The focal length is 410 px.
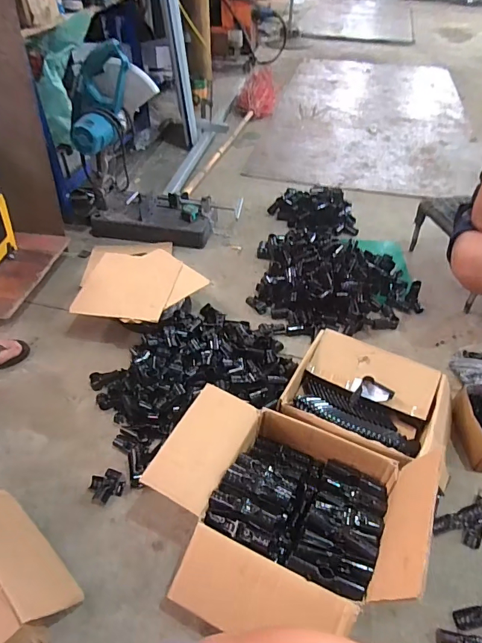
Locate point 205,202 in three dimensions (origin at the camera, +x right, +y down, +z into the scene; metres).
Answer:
(-0.136, -0.448, 1.613)

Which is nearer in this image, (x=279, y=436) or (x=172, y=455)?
(x=172, y=455)

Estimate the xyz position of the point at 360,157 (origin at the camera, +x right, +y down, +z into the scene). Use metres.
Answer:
(0.611, -0.828, 2.185)

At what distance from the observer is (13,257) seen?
1.39 m

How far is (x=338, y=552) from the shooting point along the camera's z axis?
27.05 inches

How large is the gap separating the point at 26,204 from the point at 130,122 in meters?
0.47

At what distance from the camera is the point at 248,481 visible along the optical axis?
0.77m

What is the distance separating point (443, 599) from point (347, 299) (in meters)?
0.80

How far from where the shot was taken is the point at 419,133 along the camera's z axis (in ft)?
7.92

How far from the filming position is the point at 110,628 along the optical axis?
2.350ft

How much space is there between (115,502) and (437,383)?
2.614 ft

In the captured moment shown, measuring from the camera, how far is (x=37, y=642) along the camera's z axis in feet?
2.04

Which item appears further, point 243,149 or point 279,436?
point 243,149

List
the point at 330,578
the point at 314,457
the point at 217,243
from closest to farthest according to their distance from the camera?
the point at 330,578 → the point at 314,457 → the point at 217,243

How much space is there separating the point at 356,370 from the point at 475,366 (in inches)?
14.98

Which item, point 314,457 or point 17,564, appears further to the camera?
point 314,457

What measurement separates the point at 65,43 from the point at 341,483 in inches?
70.77

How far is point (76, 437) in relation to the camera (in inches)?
38.57

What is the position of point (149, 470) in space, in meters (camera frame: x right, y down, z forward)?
(-0.171, 0.280, 0.746)

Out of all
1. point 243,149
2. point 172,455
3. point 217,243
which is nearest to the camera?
point 172,455

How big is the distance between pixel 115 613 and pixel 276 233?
1.32m

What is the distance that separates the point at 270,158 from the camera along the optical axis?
2211 mm

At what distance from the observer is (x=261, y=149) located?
227.0cm
